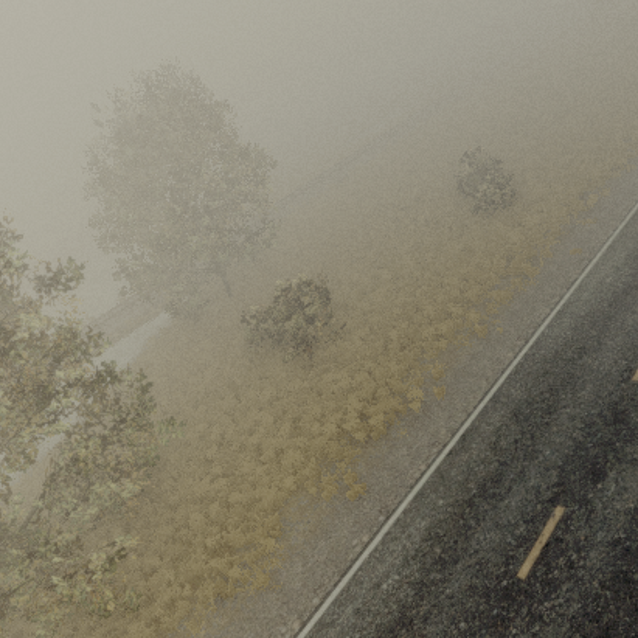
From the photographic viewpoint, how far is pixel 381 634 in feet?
37.9

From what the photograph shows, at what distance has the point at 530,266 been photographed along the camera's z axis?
73.5 ft

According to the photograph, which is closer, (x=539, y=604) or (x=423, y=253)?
(x=539, y=604)

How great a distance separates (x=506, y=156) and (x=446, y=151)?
6.81m

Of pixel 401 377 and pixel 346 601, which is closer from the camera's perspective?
pixel 346 601

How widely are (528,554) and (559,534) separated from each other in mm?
917

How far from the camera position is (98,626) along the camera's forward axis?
14.4 m

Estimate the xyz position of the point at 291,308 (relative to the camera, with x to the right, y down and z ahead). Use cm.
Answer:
(-134, -47, 2263)

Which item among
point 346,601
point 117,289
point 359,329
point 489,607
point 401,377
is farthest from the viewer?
point 117,289

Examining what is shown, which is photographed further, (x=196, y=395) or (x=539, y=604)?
(x=196, y=395)

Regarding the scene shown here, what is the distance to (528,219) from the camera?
2698cm

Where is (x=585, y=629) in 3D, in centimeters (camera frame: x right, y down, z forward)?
(543, 637, 1040)

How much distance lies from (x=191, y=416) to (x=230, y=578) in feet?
31.2

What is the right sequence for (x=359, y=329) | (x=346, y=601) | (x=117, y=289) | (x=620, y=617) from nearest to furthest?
(x=620, y=617), (x=346, y=601), (x=359, y=329), (x=117, y=289)

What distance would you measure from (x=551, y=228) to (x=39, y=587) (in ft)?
83.4

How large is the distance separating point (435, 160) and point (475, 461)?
107 ft

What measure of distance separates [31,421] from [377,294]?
17723 mm

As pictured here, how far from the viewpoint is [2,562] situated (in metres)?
13.0

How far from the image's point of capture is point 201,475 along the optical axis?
1896cm

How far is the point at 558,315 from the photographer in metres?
19.6

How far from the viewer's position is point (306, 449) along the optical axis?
728 inches
